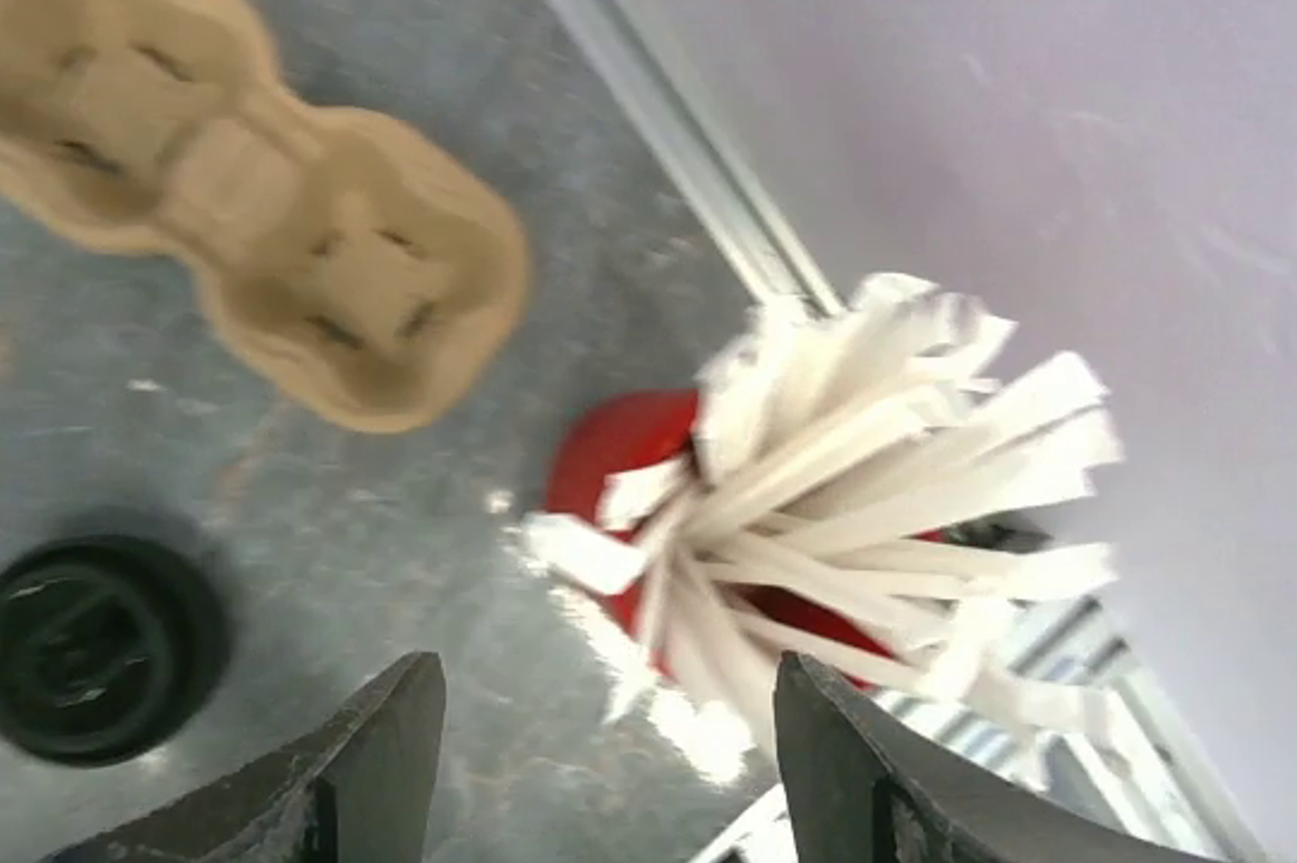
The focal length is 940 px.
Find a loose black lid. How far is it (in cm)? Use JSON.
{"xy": [94, 646], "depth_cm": 34.9}
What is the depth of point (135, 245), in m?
0.323
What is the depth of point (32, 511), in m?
0.376
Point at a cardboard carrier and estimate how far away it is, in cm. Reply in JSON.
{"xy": [216, 188], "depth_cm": 32.4}
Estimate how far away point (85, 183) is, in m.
0.329
